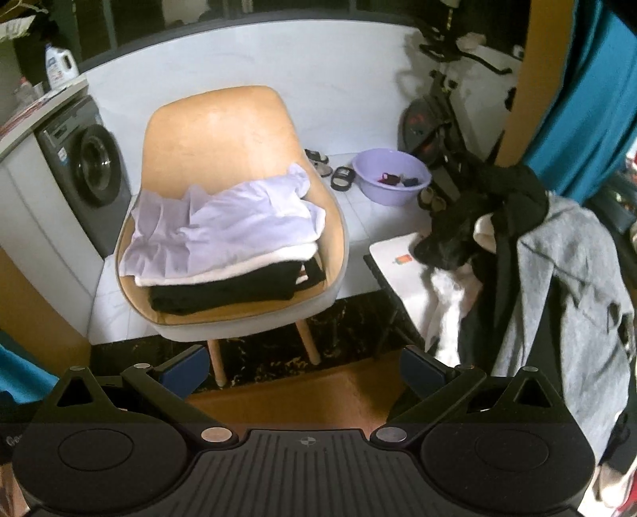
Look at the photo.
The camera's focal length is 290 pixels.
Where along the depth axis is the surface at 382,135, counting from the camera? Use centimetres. 190
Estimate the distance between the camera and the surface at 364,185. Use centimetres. 159
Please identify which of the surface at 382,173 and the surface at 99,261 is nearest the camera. surface at 99,261
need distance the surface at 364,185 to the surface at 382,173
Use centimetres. 29
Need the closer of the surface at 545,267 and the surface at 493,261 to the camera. surface at 545,267
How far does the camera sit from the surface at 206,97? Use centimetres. 66
